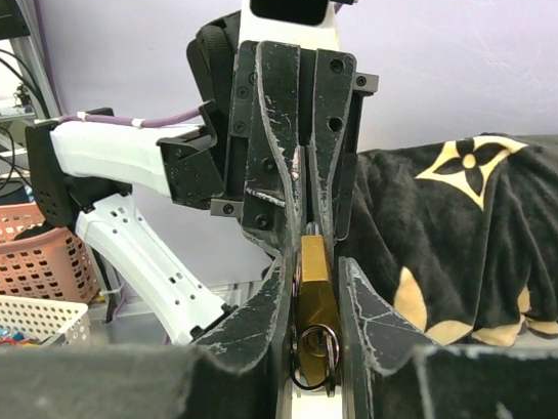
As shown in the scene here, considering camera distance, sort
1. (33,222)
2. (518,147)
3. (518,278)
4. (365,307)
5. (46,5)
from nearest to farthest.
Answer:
(365,307) < (518,278) < (518,147) < (46,5) < (33,222)

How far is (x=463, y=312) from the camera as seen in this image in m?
0.53

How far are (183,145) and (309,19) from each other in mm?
161

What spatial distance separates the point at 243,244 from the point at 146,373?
0.81 metres

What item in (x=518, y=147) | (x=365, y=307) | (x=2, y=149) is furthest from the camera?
(x=2, y=149)

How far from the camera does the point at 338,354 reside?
11.2cm

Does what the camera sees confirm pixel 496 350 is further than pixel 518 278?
No

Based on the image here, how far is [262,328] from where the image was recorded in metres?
0.09

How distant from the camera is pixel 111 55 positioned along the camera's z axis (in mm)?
718

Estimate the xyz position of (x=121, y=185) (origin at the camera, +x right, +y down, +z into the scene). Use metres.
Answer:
(-0.183, -0.027, 0.540)

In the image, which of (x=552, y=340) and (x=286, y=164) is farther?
(x=552, y=340)

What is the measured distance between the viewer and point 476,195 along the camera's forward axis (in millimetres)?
567

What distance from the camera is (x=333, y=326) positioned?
0.12 metres

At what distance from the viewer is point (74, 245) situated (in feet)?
2.68

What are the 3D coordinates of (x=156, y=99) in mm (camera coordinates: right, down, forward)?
(-196, -177, 742)

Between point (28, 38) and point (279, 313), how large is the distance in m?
0.72

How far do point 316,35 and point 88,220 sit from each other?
37.2 centimetres

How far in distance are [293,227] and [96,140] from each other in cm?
34.0

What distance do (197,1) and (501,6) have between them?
18.43 inches

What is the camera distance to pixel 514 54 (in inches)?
27.01

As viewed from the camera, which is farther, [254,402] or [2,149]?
[2,149]

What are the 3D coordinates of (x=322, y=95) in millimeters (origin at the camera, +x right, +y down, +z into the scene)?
(22, -56, 217)

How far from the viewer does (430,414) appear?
3.3 centimetres
